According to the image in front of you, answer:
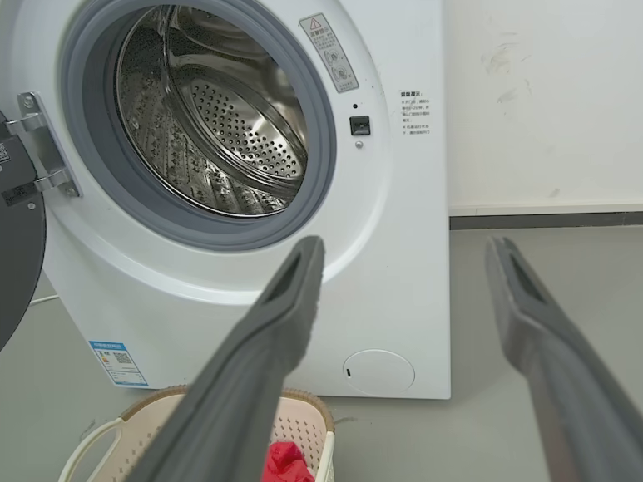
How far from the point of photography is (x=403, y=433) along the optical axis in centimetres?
65.9

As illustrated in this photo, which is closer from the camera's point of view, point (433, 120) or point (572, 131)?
point (433, 120)

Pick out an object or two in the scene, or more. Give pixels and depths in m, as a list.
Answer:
- machine [401, 279]: 0.546 m

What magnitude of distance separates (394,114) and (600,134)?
776mm

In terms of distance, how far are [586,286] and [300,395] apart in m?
0.686

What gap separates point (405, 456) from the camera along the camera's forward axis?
626mm

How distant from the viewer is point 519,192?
1.025 metres

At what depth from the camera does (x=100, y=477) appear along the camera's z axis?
56.5 cm

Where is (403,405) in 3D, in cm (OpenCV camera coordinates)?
(14.0, 28.4, 70.1)

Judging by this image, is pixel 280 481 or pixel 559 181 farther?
pixel 559 181

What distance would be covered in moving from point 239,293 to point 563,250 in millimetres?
804

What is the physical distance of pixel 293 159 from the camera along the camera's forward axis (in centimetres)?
92.8

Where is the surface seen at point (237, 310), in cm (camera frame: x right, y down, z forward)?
(-12.2, 10.2, 64.3)

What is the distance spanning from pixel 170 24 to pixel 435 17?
2.139 ft

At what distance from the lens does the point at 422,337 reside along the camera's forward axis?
23.47 inches

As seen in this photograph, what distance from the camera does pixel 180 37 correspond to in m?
0.857

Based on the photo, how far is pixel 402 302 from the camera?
22.40 inches
